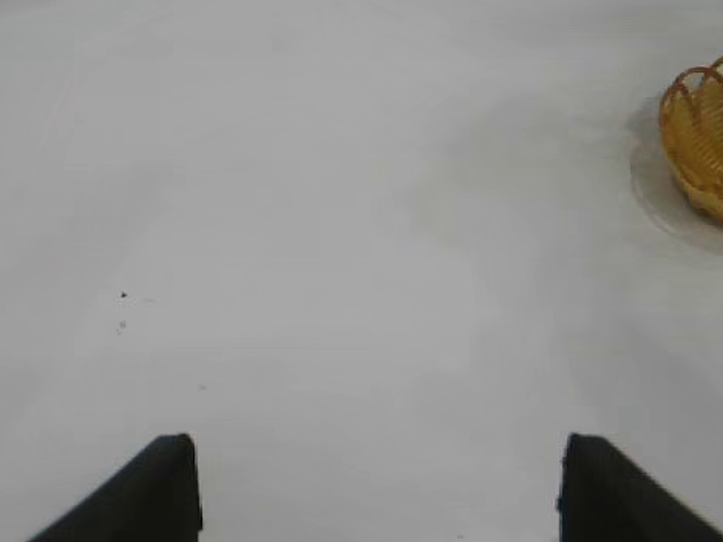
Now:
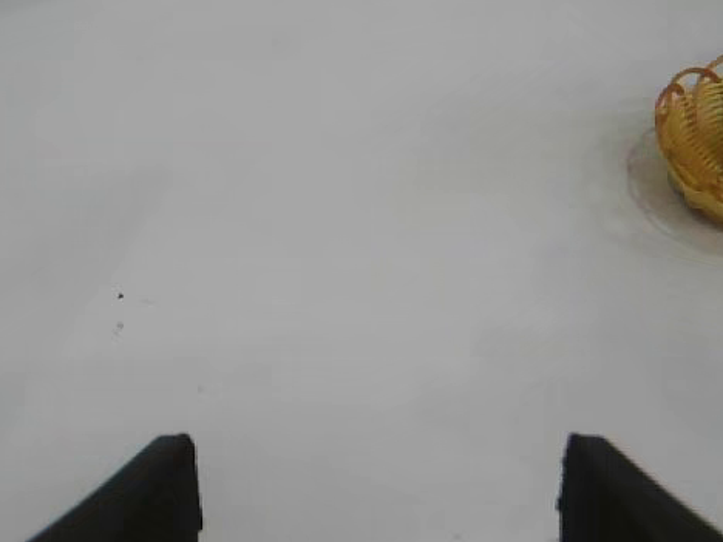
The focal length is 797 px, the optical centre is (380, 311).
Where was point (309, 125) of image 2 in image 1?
[312, 125]
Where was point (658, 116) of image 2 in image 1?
[662, 116]
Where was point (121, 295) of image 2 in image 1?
[124, 294]
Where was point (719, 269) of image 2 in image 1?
[722, 269]
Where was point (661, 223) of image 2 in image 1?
[665, 223]
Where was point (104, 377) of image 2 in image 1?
[105, 377]
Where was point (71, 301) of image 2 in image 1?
[73, 301]
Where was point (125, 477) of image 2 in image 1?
on the gripper
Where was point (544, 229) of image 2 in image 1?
[547, 229]
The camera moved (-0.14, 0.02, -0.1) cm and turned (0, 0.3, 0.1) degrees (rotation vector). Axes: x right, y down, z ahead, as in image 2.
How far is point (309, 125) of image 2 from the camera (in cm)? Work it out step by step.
Match in image 1: (312, 125)
Lens distortion: small
With the camera's turn undone = (312, 125) rotated by (0, -0.3, -0.1) degrees = (307, 125)
Shift in x = 307 − 309 = -2 px, too small to triangulate
Depth ≈ 50.7 cm
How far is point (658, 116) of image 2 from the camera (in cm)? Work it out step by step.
Match in image 1: (662, 116)
Lens distortion: small
With the camera's turn undone = (662, 116) rotated by (0, -0.3, -0.1) degrees = (657, 116)
Shift in x = 657 − 658 = -1 px, too small to triangulate
Depth ≈ 45.9 cm
